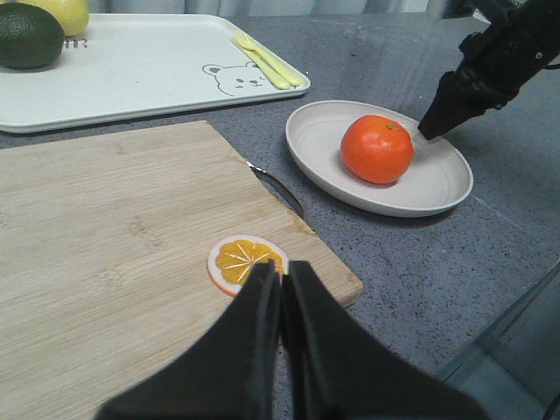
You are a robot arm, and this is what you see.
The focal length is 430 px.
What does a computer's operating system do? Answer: It manages the computer's hardware and lets other programs run.
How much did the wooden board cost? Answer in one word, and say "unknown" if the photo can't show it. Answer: Unknown
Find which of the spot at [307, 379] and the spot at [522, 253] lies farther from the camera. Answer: Probably the spot at [522, 253].
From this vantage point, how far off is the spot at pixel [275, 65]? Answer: 0.608 m from the camera.
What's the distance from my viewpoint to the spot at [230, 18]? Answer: 0.778 m.
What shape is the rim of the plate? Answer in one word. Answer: Round
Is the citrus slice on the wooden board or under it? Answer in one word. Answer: On
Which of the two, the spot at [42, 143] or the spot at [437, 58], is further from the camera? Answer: The spot at [437, 58] sits farther back.
